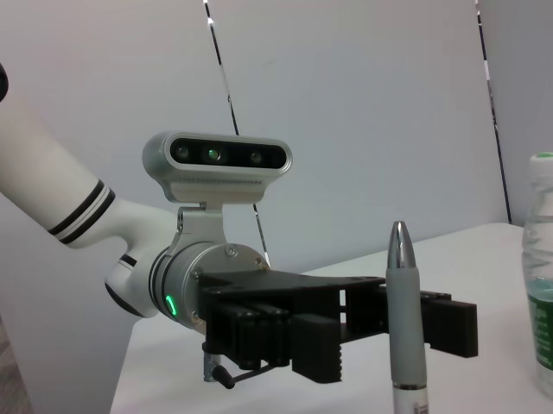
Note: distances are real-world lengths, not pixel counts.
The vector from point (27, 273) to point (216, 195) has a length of 51.9 centimeters.
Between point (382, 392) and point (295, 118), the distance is 44.4 centimeters.
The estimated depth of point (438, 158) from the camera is 80.9 centimeters.
